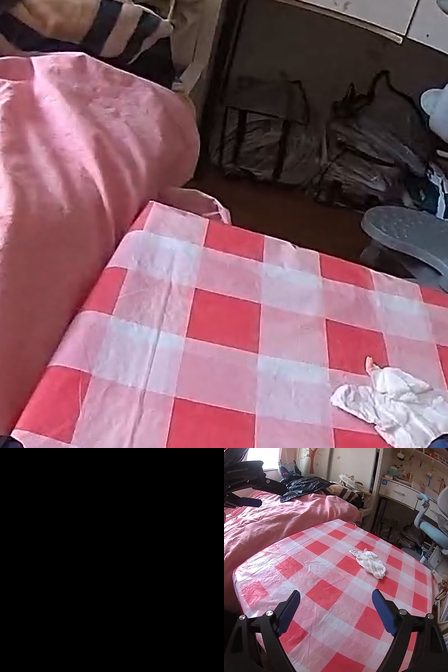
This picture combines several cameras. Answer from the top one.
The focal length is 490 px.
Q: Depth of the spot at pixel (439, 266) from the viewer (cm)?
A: 100.6 cm
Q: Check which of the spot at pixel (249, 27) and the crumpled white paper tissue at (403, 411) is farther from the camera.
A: the spot at pixel (249, 27)
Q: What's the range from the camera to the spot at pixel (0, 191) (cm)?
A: 36.5 cm
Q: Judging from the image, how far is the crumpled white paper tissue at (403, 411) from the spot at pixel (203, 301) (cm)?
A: 17.9 cm
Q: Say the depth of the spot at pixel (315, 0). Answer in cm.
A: 102.3 cm
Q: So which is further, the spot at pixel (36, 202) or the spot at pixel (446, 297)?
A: the spot at pixel (446, 297)
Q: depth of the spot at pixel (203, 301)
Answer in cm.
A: 39.1 cm
